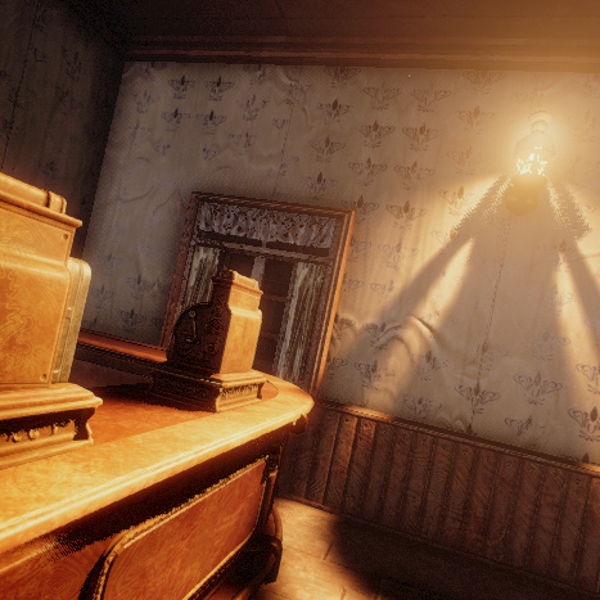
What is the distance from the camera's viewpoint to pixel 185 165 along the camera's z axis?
4134 millimetres

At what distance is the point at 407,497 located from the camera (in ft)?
9.95

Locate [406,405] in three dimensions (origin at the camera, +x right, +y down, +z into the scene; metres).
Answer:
(0.86, 0.84, 3.17)

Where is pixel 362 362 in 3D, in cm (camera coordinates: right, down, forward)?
(53, 53, 333)

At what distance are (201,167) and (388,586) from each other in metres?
3.73

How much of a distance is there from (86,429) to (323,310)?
2.46 m

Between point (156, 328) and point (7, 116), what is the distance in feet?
6.67

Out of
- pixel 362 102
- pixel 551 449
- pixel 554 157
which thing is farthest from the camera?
pixel 362 102

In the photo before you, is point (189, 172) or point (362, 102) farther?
point (189, 172)

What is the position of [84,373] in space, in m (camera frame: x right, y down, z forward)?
(-1.63, 0.57, 3.22)

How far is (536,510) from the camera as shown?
2747 mm

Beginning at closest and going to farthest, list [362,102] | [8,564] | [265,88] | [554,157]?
[8,564], [554,157], [362,102], [265,88]

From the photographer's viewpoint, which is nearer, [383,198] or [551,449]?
[551,449]

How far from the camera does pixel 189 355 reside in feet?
6.17

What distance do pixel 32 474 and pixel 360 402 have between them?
2.68 meters

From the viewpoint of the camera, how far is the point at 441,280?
127 inches

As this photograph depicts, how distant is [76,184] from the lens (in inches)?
166

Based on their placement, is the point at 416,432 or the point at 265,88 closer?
the point at 416,432

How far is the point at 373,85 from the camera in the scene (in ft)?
11.9

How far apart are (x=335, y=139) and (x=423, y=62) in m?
0.92

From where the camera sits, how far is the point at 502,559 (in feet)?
9.09

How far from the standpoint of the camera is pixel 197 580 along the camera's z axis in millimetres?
1511

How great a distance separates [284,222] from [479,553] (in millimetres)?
3017
